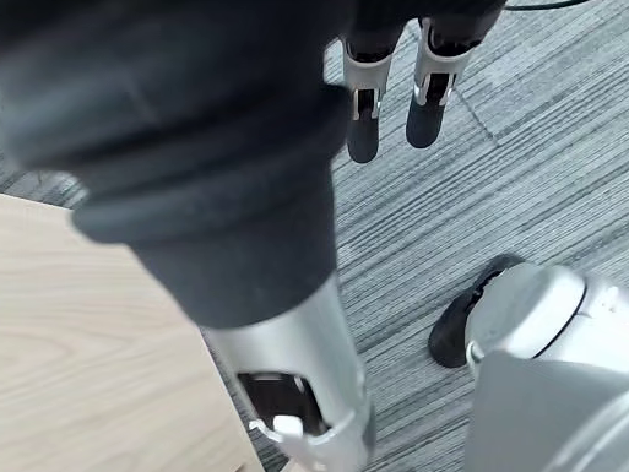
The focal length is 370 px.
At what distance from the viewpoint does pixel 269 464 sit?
0.586 meters

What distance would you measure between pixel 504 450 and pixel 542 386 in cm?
3.6

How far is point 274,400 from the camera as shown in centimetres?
7.2

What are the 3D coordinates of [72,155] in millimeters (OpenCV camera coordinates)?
(-32, -11, 49)

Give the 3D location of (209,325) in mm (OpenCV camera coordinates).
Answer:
(-18, 16, 64)

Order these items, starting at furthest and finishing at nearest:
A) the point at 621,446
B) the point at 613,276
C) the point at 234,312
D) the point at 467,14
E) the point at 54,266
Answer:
1. the point at 613,276
2. the point at 54,266
3. the point at 621,446
4. the point at 467,14
5. the point at 234,312

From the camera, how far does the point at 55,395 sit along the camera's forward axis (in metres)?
0.350

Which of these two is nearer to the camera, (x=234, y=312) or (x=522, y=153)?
(x=234, y=312)

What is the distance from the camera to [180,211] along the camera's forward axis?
0.052 metres

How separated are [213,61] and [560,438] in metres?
0.182

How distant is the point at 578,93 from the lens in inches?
21.17

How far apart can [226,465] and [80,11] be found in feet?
1.945

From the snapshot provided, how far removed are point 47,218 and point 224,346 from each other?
1.698 feet

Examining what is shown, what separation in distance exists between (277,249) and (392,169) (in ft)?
1.830

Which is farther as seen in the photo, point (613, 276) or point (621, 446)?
point (613, 276)

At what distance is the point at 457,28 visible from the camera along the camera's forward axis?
4.42 inches

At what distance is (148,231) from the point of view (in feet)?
0.175

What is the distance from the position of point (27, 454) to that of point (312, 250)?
1.252 ft

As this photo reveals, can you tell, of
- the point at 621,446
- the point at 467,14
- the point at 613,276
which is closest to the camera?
the point at 467,14

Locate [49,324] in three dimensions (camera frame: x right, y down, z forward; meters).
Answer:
(-0.282, 0.094, 0.387)

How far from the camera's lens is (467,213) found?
557mm

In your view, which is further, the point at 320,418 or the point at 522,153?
the point at 522,153

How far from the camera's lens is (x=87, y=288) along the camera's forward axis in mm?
463
